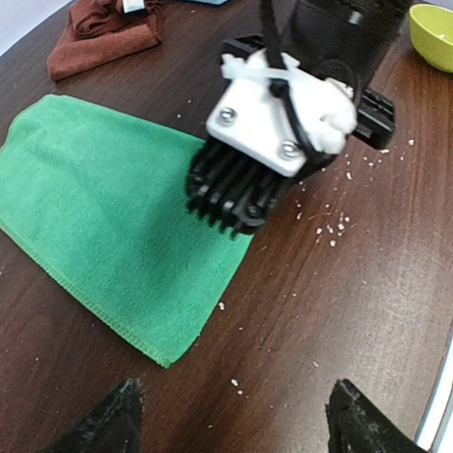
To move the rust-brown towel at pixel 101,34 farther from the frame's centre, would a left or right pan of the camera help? Right
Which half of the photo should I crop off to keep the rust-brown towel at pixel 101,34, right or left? Right
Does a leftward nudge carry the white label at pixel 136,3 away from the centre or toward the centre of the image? Away from the centre
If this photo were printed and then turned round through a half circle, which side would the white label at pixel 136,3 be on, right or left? Right
